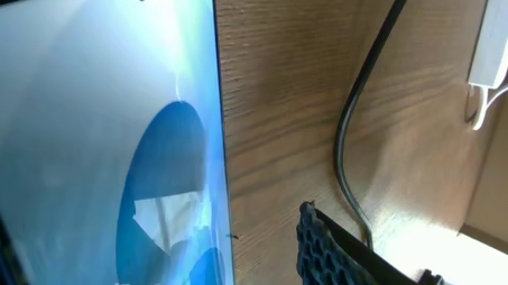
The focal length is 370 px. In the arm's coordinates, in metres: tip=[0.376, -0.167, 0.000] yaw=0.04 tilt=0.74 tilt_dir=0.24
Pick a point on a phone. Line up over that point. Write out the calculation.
Phone: at (114, 226)
Going straight down, the gripper lands at: (163, 198)
Gap right in the image ≈ -0.025 m
Gap up in the image ≈ 0.011 m (measured in the arm's xy plane; from this camera angle, the point appears below the landing spot)
Image right, in the arm's axes = (cos(yaw), sin(yaw)) = (cos(0.04), sin(0.04)) = (0.999, 0.040)
Image up, in the arm's axes = (-sin(yaw), cos(yaw)) = (-0.040, 0.999)
Move = gap right × image right + gap up × image up = -0.025 × (0.999, 0.040) + 0.011 × (-0.040, 0.999) = (-0.025, 0.010) m
Target = tip + move = (0.376, -0.167) + (-0.025, 0.010) = (0.351, -0.157) m
Distance to move = √((-0.025)² + 0.010²) = 0.027 m
Already lined up (within 0.02 m)? 0.027 ≥ 0.02, so no
